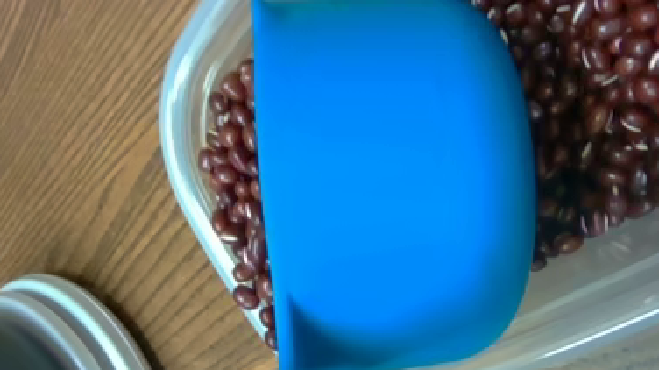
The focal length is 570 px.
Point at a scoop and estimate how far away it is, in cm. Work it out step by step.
Location: (396, 163)
Endpoints: (274, 290), (528, 272)
Span in the image = sqrt((528 - 274)**2 + (290 - 272)**2) = 255 px
Physical span ~ 4.4 cm
Distance = focal length * physical span / span in the image = 570 * 4.4 / 255 = 9.8 cm
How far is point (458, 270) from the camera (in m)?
0.09
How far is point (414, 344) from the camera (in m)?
0.10
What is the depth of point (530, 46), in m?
0.14
